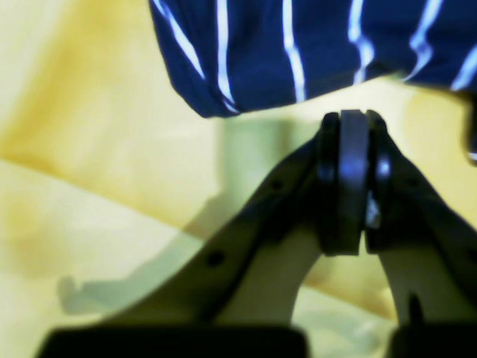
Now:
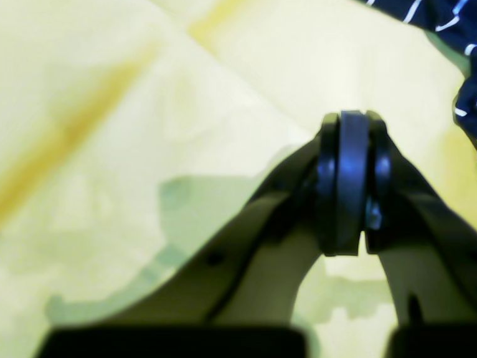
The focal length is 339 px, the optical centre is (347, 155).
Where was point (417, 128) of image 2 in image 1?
hidden
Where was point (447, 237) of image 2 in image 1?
on the gripper
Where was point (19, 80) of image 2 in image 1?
out of view
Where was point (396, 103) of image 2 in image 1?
hidden
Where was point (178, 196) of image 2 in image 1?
out of view
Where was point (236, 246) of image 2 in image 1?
on the gripper
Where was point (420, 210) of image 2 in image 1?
on the gripper
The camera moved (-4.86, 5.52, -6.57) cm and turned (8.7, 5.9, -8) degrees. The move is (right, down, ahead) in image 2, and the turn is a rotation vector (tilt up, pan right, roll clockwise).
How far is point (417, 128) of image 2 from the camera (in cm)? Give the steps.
Same point in image 1: hidden, so can't triangulate
Depth by eye ≈ 21.0 cm
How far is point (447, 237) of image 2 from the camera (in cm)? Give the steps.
Same point in image 1: it moves with the camera, so can't triangulate
Depth by eye ≈ 6.9 cm
